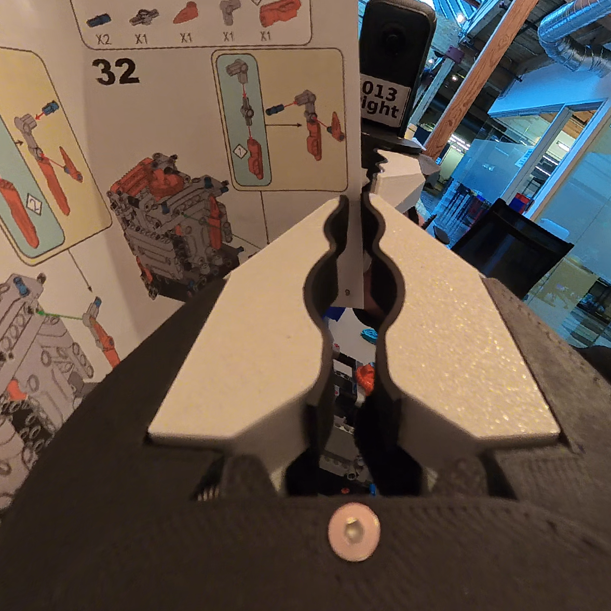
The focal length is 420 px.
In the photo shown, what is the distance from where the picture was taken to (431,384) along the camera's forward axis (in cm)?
7.2

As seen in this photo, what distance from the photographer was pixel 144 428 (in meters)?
0.072

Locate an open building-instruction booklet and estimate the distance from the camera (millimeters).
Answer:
(182, 121), 125 millimeters

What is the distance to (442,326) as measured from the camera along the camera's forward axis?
0.266ft

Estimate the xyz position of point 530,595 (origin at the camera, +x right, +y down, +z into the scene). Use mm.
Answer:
(24, 30, 47)

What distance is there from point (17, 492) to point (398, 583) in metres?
0.052

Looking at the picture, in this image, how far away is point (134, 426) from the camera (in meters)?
0.072

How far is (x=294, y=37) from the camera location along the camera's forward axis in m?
0.113

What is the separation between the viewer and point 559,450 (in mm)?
61

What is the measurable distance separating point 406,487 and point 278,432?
0.977 feet

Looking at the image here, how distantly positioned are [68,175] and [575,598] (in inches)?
5.14

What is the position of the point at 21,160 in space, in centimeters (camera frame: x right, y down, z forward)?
(-6.4, -3.5, 10.1)

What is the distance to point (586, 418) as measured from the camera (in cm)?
6.4

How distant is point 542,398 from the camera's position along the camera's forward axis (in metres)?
0.068
